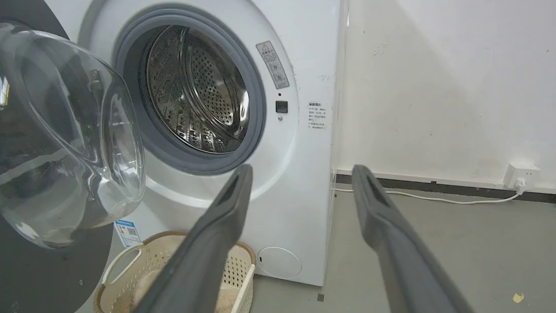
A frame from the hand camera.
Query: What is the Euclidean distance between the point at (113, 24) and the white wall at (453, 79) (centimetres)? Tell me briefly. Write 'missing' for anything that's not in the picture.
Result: 96.0 centimeters or so.
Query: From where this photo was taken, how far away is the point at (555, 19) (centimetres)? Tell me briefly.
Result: About 64.1 centimeters.
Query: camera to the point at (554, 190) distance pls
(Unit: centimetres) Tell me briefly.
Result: Maybe 83.8 centimeters.
